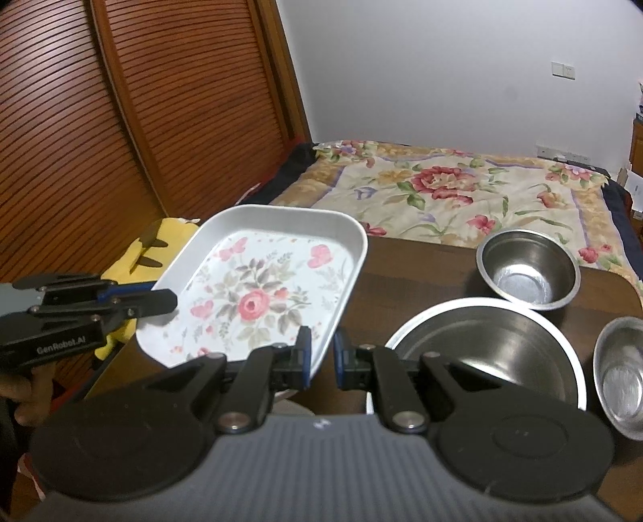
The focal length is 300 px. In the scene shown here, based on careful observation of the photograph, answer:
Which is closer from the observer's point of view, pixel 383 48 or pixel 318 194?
pixel 318 194

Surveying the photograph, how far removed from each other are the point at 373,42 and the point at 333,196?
4.493 feet

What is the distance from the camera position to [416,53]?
1.505 meters

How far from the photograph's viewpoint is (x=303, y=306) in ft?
0.600

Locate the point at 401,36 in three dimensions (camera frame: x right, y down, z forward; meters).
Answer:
(0.499, -1.482, 1.462)

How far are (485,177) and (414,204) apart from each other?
0.368 m

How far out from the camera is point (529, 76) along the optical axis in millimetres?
1231

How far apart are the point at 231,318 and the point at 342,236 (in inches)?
3.67

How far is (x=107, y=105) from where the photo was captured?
23.69 inches

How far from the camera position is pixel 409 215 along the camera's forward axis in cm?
92.4

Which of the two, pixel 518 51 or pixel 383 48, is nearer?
pixel 518 51

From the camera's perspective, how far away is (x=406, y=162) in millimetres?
1236

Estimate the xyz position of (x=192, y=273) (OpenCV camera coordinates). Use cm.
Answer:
(-10.0, 0.6, 21.4)

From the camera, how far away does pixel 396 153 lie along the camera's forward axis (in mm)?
1317

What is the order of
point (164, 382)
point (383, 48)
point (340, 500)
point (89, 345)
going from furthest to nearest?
point (383, 48), point (89, 345), point (164, 382), point (340, 500)

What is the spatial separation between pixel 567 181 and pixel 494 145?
94.0 cm

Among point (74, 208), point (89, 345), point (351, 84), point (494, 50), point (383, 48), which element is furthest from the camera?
point (351, 84)

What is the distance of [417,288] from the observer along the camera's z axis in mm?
342

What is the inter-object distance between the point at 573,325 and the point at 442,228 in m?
0.633

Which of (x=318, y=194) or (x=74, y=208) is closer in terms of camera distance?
(x=74, y=208)

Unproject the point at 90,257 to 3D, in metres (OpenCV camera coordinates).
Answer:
(-0.673, -0.025, 0.671)

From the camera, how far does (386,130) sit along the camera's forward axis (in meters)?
2.007

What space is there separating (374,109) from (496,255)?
197.0 cm
